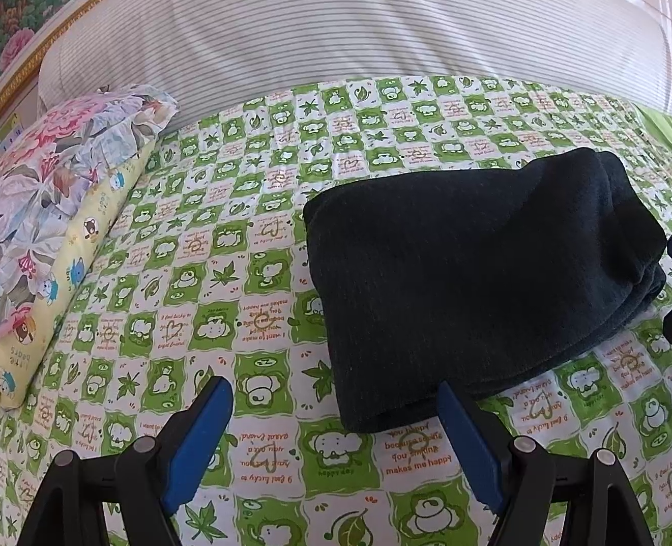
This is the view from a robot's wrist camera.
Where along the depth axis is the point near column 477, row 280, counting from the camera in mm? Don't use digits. one hundred forty-five millimetres
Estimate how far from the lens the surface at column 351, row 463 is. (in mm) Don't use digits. one hundred thirty-eight millimetres
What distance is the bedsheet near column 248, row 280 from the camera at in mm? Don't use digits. two hundred forty-two millimetres
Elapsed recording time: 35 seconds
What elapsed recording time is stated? 35 seconds
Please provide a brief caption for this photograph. Folded dark cloth on a patterned bed
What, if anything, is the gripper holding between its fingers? Nothing
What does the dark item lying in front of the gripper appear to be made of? Fabric
